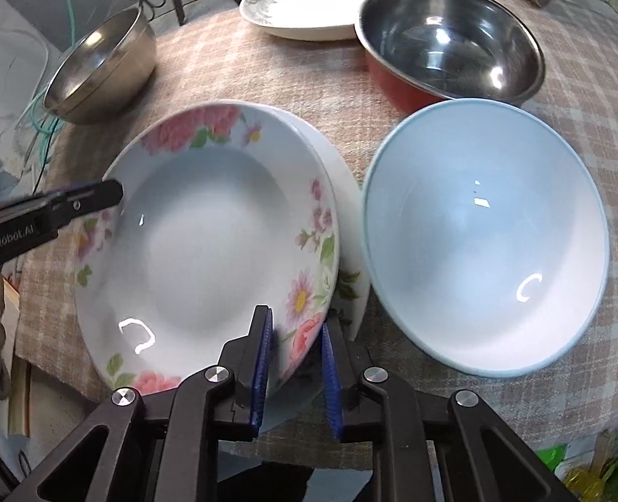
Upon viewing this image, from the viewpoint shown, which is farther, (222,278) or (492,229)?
(222,278)

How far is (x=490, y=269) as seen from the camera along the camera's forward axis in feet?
0.432

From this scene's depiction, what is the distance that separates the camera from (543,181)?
0.347 ft

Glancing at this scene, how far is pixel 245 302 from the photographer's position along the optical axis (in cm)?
15.9

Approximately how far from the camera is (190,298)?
171 mm

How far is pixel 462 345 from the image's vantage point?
99 millimetres

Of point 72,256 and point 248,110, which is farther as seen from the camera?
point 72,256

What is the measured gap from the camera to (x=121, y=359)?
15.3 cm

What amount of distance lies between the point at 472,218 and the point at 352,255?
6.6 centimetres

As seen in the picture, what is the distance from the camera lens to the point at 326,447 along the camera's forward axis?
14.1 cm

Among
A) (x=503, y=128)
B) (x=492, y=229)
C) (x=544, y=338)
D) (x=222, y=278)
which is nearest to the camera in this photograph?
(x=544, y=338)

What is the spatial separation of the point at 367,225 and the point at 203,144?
0.121 metres

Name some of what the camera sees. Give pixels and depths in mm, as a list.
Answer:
- red steel bowl (447, 46): 153 mm
- pale blue bowl (482, 263): 134 mm

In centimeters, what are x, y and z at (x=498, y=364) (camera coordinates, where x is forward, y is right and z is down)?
(8.5, 6.6, 3.9)

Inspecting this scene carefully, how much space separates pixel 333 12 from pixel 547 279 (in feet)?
0.902

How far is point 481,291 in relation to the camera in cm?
13.1

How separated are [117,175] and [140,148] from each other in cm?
2.6

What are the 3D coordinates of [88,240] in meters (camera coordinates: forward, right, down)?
(0.168, -0.151, -0.006)
